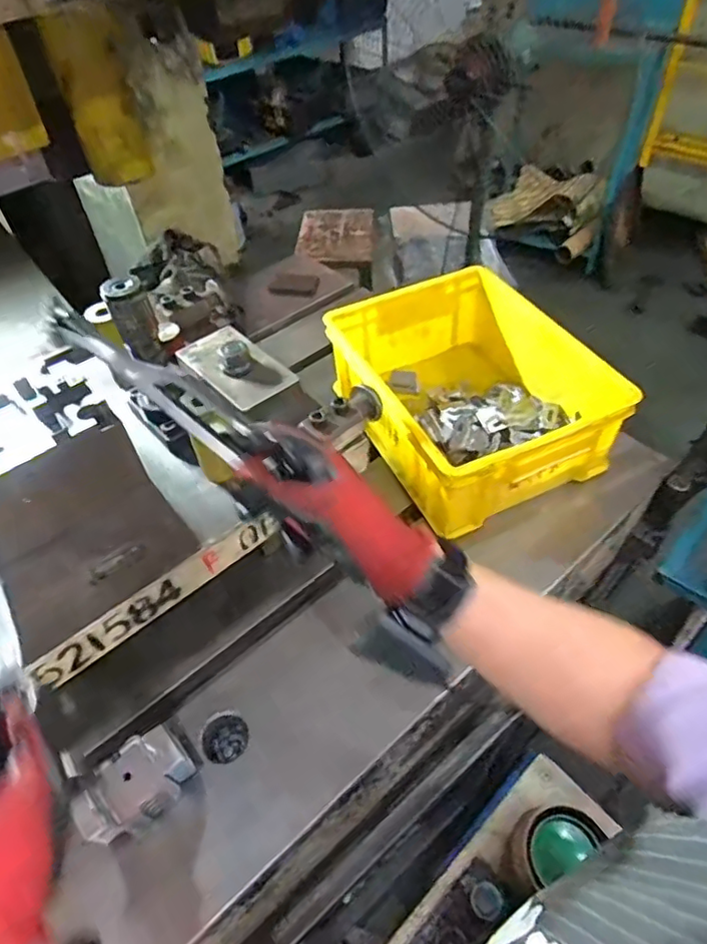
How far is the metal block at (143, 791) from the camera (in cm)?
51.0
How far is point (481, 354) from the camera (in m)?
0.705
